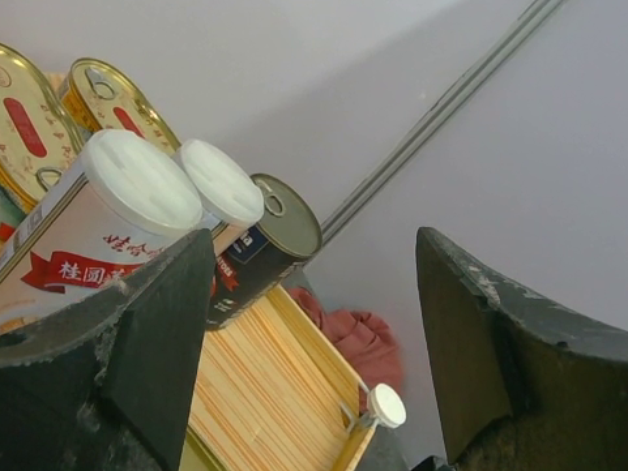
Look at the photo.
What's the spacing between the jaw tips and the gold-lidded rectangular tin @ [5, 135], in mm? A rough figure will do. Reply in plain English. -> Close to 257 mm.
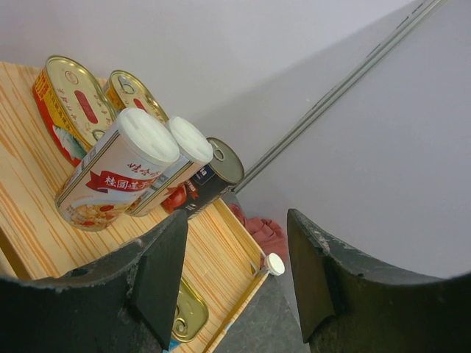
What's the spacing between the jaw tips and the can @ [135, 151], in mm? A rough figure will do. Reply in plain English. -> Close to 134 mm.
